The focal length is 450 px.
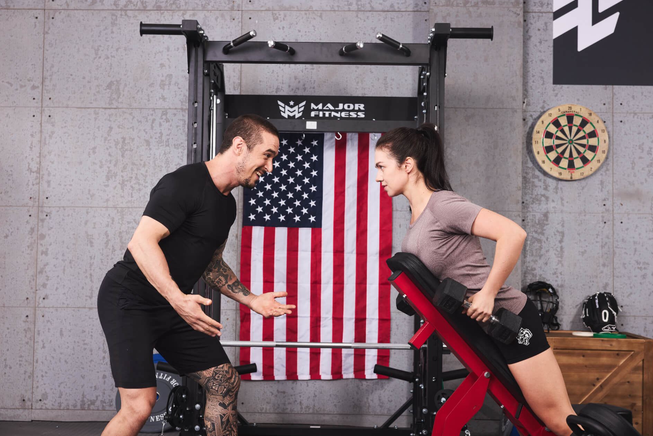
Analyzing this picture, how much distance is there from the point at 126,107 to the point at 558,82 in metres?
3.42

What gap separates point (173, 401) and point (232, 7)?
2.89 meters

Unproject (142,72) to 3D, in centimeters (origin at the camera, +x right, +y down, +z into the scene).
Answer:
(-146, -115, 356)

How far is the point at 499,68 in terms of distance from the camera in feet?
11.2

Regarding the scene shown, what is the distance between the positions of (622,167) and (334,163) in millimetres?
2242

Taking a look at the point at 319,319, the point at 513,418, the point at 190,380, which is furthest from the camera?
the point at 319,319

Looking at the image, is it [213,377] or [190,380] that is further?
[190,380]

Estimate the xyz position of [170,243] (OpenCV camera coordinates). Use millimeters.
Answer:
(-643, 104, 1857)

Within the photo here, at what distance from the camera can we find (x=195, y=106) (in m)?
2.70

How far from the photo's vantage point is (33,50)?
359 cm

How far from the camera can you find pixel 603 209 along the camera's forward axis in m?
3.49

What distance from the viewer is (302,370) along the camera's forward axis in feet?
11.1

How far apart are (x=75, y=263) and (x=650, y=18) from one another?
4945 mm

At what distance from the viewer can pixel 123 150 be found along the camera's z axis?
11.5 ft

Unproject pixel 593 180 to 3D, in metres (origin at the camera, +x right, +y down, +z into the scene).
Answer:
(2.08, -0.29, 3.50)

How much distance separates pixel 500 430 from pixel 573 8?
10.7ft

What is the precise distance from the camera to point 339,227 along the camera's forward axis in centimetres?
343

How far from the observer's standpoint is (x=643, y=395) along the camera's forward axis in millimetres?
2879

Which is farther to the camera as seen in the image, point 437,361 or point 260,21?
point 260,21

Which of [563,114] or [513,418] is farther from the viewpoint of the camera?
[563,114]

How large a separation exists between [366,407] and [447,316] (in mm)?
2033

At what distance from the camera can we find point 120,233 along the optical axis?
3483 millimetres

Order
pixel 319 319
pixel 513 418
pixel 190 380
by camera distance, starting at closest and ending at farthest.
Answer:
pixel 513 418 → pixel 190 380 → pixel 319 319
